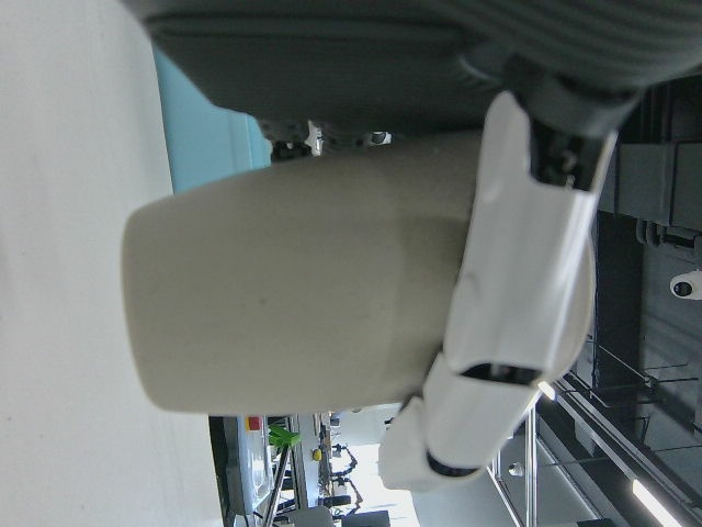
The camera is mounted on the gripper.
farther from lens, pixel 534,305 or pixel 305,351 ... Pixel 305,351
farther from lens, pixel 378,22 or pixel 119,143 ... Pixel 119,143
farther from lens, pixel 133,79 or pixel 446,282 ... Pixel 133,79
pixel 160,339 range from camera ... 12.7 cm
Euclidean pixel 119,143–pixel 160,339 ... 34.4 cm
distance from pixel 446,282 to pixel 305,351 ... 3.9 cm
